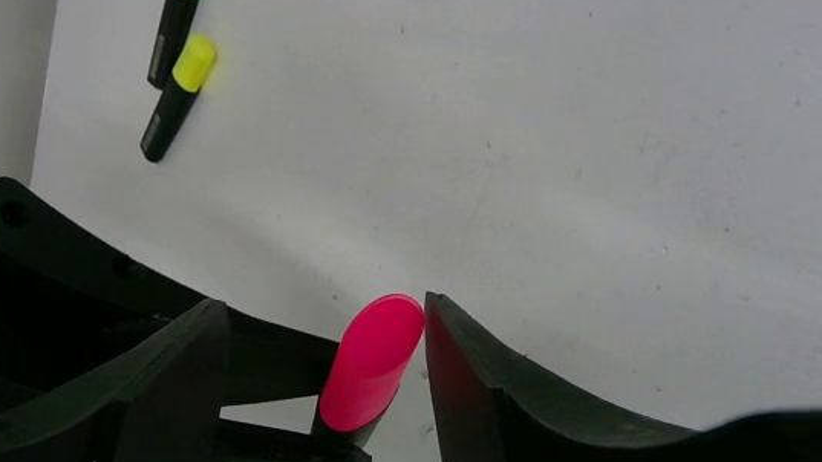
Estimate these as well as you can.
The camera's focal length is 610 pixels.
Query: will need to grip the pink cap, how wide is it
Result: 1.6 cm
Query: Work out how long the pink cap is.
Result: 3.9 cm
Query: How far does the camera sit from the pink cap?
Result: 14.2 cm
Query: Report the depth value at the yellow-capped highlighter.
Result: 40.7 cm
